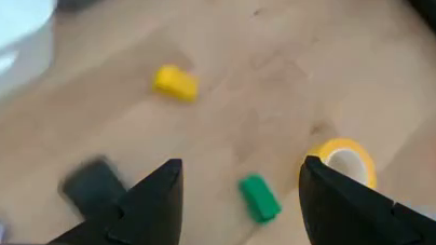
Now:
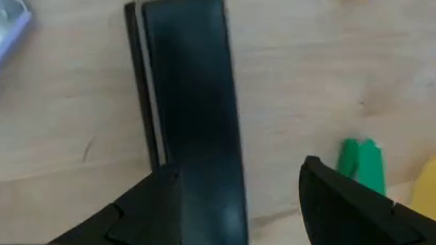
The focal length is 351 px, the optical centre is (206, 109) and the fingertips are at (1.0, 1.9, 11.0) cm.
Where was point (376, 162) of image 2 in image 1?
[263, 188]
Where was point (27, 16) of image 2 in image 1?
[2, 228]
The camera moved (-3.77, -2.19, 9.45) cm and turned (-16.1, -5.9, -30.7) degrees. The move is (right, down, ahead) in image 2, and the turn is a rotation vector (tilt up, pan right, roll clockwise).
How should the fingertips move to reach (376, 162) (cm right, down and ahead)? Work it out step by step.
Match in image 1: (263, 188)
Lens distortion: small
Corrected for the turn = (263, 188) rotated by (16.1, 5.9, 30.7) degrees = (274, 120)
Parallax in x = 274 − 376 = -102 px
Pixels from centre = 274 − 206 = 68 px
Depth = (focal length × move right − pixels from centre × move ahead) / parallax = (351 × (-3.77) − 68 × 9.45) / (-102) = (-1323.27 − 642.6) / (-102) = -1965.87 / (-102) = 19.3 cm
Right of the camera = (x − centre x) × depth / focal length = (376 − 206) × 19.3 / 351 = 9.3 cm
Down from the camera = (y − centre y) × depth / focal length = (162 − 109) × 19.3 / 351 = 2.9 cm
Offset = (right, down, depth) − fingertips = (9.3, 2.9, 19.3) − (1.0, 1.9, 11.0) = (8.3, 1.0, 8.3) cm
Between the fingers? no
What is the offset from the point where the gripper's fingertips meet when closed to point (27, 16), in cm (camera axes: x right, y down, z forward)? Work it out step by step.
Match in image 1: (2, 228)
Lens distortion: small, but the parallax is too slight for a reliable depth
Depth ≈ 14.7 cm
Right of the camera = (x − centre x) × depth / focal length = (27 − 206) × 14.7 / 351 = -7.5 cm
Down from the camera = (y − centre y) × depth / focal length = (16 − 109) × 14.7 / 351 = -3.9 cm
Offset = (right, down, depth) − fingertips = (-7.5, -3.9, 14.7) − (1.0, 1.9, 11.0) = (-8.5, -5.8, 3.7) cm
Between the fingers? no
